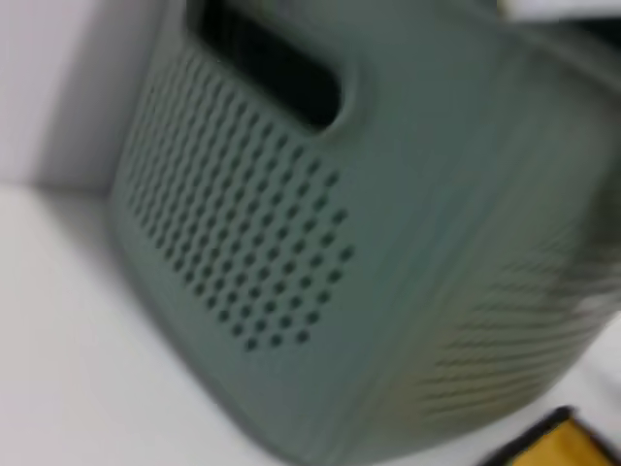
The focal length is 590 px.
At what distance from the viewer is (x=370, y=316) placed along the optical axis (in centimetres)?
23.9

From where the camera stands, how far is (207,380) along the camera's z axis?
0.982 ft

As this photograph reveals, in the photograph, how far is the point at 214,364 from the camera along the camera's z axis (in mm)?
297

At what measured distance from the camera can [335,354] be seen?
25.0 cm
